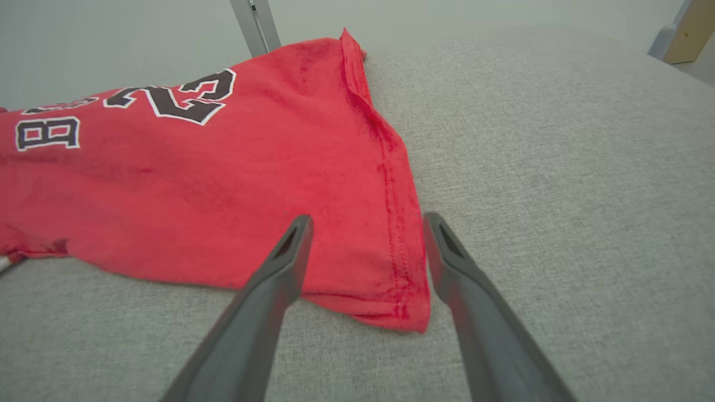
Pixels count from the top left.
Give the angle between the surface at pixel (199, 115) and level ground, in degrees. 19
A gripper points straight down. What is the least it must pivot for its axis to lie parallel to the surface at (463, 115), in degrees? 90
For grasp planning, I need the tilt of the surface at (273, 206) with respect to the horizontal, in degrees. 13
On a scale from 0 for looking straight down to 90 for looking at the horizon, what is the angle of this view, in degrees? 38
